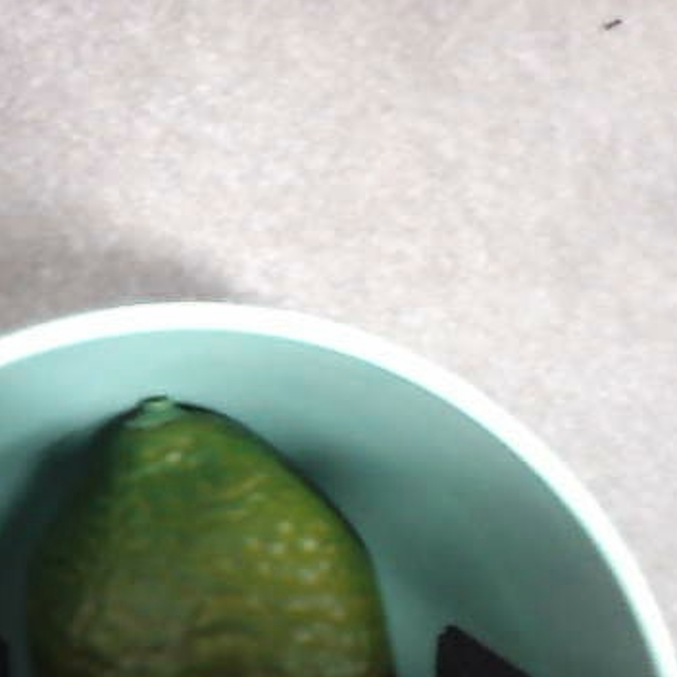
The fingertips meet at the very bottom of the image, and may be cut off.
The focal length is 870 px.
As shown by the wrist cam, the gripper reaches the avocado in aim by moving up.
